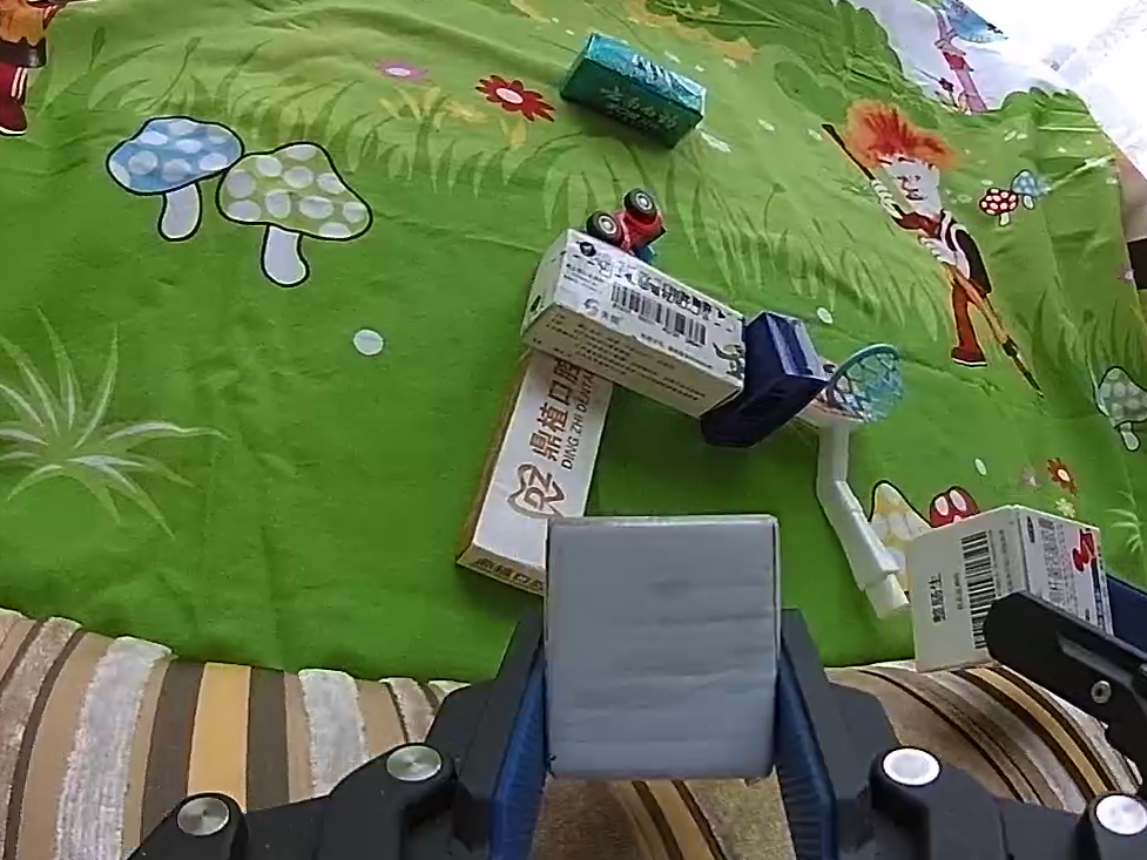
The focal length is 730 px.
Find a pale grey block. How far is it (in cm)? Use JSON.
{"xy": [659, 609], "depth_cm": 10.4}
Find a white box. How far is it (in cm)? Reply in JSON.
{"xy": [972, 561], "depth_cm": 18.4}
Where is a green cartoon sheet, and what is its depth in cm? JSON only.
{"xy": [163, 175], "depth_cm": 19.4}
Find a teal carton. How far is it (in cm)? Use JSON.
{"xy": [613, 79], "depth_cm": 33.0}
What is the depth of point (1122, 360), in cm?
50.1
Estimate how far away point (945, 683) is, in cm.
22.1
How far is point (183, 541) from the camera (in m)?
0.157
